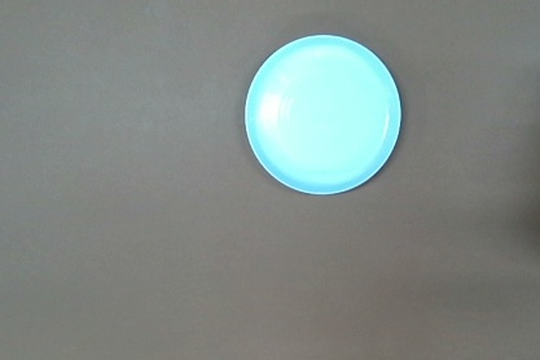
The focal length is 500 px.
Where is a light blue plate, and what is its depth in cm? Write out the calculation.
Position in the image: (324, 97)
Opposite edges: (323, 35), (323, 193)
Span in the image = 193 - 35 = 158 px
Physical span: about 18.5 cm
Depth = focal length * physical span / span in the image = 500 * 18.5 / 158 = 58.5 cm
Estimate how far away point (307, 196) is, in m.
0.63
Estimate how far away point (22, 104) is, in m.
0.63
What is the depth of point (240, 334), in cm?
67.2
